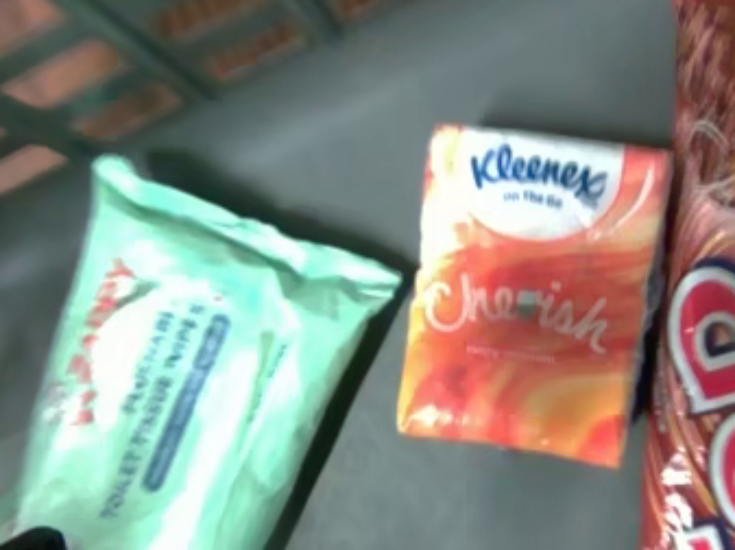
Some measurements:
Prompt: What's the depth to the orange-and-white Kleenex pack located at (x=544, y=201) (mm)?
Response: Roughly 161 mm.

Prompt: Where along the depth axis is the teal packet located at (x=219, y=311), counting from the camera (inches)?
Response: Roughly 7.1 in.

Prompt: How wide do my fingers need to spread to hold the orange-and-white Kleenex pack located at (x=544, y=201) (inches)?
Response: Roughly 2.1 in.

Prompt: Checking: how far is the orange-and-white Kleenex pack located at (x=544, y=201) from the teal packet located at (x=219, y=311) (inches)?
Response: Roughly 3.3 in.

